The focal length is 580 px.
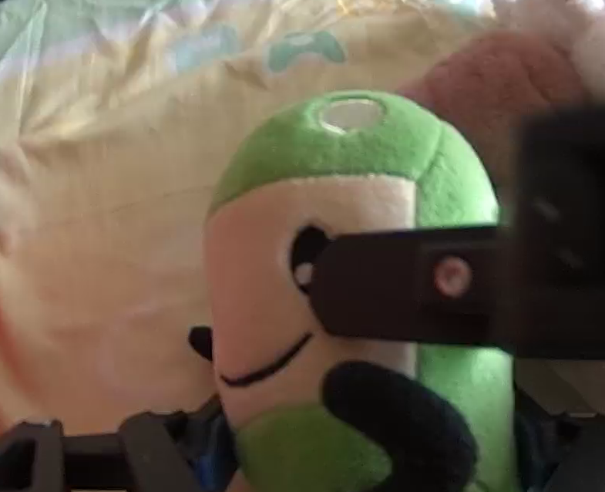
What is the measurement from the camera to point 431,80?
0.173 metres

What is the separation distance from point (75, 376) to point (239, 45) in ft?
0.561

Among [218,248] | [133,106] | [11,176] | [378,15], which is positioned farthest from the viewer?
[378,15]

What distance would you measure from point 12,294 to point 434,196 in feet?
0.536

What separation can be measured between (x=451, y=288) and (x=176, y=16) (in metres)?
0.263

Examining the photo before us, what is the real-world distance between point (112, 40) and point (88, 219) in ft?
0.393

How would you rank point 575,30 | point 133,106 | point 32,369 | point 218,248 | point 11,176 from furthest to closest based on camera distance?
point 133,106 → point 11,176 → point 32,369 → point 575,30 → point 218,248

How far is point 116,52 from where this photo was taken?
0.896 feet

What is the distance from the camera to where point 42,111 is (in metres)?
0.253

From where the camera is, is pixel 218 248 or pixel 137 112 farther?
pixel 137 112

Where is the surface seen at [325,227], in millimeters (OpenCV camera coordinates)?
(5, -4, 112)

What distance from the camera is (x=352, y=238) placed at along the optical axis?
0.093m

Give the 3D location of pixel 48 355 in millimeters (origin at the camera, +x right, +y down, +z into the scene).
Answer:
(-89, 37, 183)

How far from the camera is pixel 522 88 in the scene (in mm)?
163

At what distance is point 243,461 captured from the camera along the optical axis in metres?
0.116

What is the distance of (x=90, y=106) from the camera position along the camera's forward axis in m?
0.249

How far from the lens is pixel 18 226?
21.2 cm

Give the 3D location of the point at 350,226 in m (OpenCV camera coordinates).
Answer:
(0.009, -0.004, 0.111)

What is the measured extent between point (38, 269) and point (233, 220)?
0.386 feet

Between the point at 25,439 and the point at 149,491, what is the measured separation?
1.20 inches

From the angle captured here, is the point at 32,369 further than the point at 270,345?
Yes

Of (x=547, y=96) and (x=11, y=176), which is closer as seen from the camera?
(x=547, y=96)

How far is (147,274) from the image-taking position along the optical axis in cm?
19.8
